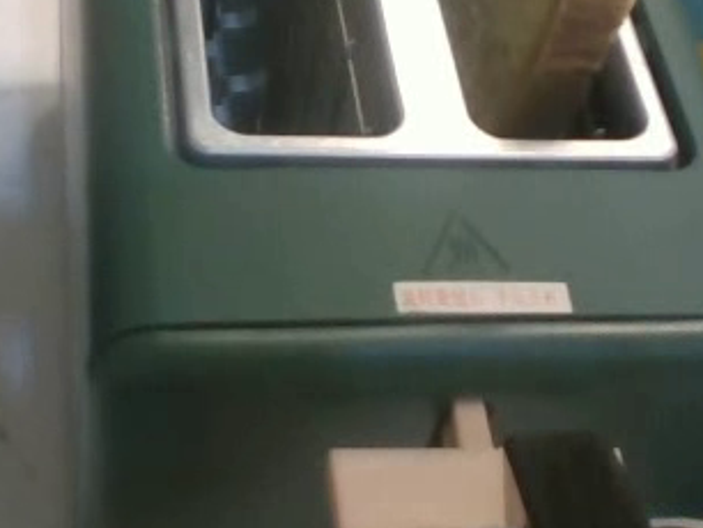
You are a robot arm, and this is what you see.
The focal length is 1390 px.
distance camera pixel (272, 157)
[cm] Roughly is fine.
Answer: 24 cm
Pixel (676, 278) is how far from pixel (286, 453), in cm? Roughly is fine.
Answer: 7 cm
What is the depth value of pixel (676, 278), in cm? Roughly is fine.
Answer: 24 cm
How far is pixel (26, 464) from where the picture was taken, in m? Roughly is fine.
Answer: 0.37 m
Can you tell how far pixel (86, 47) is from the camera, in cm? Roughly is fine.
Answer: 26 cm
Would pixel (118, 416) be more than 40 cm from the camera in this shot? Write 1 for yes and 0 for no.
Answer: 0
